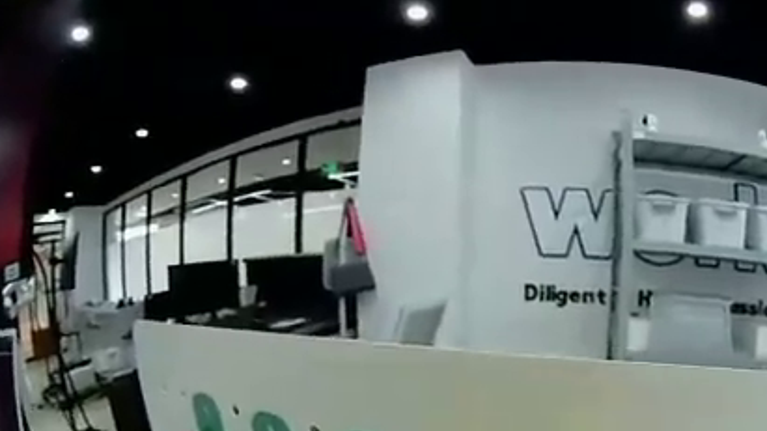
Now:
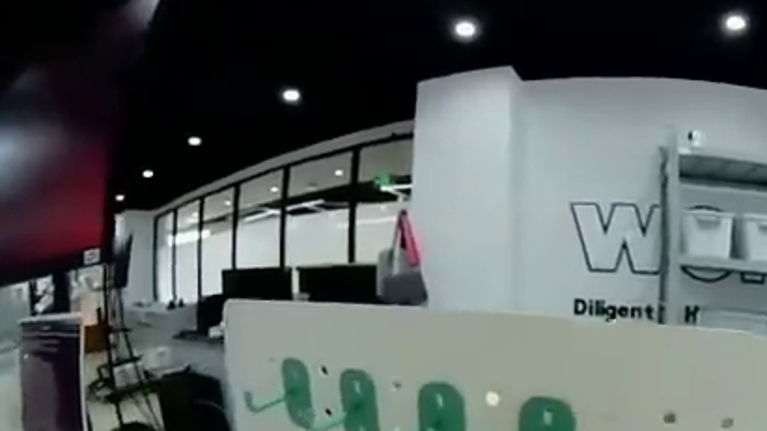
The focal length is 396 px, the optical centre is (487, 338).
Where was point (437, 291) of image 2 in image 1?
[385, 282]
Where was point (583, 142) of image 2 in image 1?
[534, 127]
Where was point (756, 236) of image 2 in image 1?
[712, 220]
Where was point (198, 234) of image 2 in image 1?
[146, 228]
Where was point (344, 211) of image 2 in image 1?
[291, 201]
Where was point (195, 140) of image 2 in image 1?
[142, 133]
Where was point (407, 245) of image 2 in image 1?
[354, 234]
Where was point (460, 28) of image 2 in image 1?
[411, 12]
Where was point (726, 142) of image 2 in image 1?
[683, 127]
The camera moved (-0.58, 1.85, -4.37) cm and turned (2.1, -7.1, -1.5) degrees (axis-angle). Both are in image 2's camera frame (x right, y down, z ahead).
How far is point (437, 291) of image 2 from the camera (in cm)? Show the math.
In image 1: (385, 282)
Lens distortion: small
With the camera's turn undone = (385, 282) rotated by (-2.1, 7.1, 1.5) degrees = (438, 296)
Shift in y = 296 - 291 = 5 px, too small to triangulate
Depth ≈ 258.2 cm
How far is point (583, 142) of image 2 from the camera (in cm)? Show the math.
In image 1: (534, 127)
Lens distortion: too large to triangulate
Depth ≈ 236.7 cm
